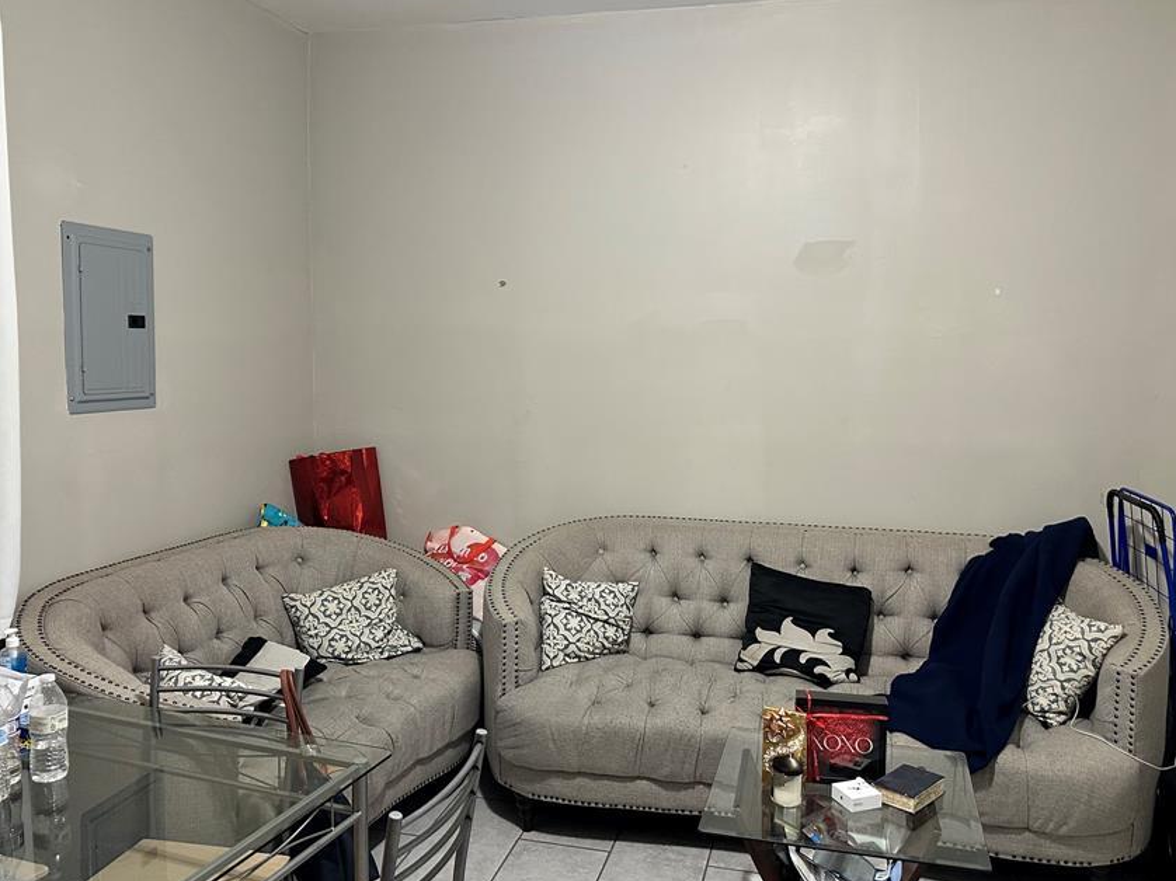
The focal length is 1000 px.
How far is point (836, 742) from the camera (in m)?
2.46
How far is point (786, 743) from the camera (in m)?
2.42
